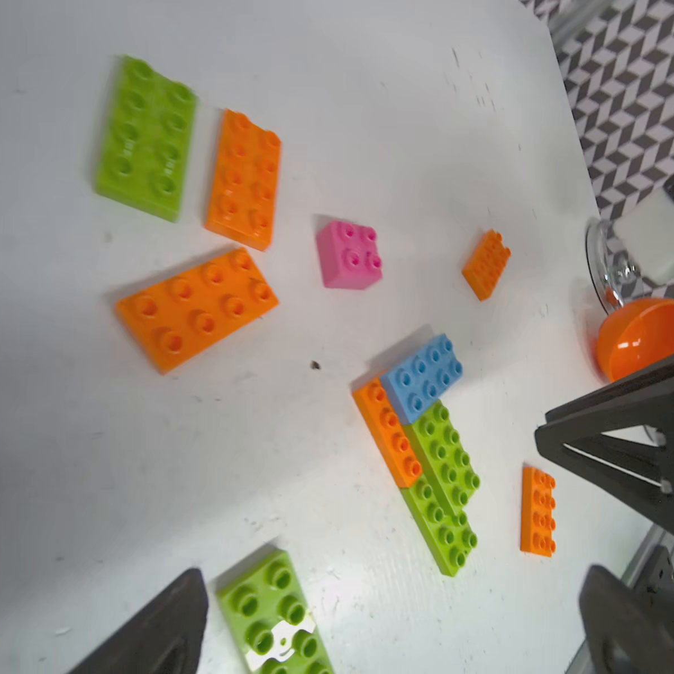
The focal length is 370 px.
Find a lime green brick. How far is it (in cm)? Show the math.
Pixel: (154, 104)
Edge pixels: (135, 207), (158, 74)
Size in pixels = sqrt((158 - 135)**2 + (207 - 74)**2) = 135 px
Physical size ~ 6.4 cm
Distance = focal length * physical size / size in pixels = 370 * 6.4 / 135 = 17.5 cm
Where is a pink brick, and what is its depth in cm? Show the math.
Pixel: (349, 256)
Edge pixels: (320, 259), (377, 250)
Size in pixels = sqrt((377 - 320)**2 + (259 - 250)**2) = 58 px
Physical size ~ 3.6 cm
Distance = focal length * physical size / size in pixels = 370 * 3.6 / 58 = 23.0 cm
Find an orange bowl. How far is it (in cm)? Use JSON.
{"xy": [648, 328], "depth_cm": 44.8}
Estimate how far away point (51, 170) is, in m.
0.15
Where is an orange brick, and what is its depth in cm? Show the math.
Pixel: (191, 310)
Edge pixels: (137, 340), (257, 268)
Size in pixels = sqrt((257 - 137)**2 + (340 - 268)**2) = 140 px
Physical size ~ 6.3 cm
Distance = focal length * physical size / size in pixels = 370 * 6.3 / 140 = 16.6 cm
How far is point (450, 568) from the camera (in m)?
0.24
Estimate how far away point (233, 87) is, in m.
0.21
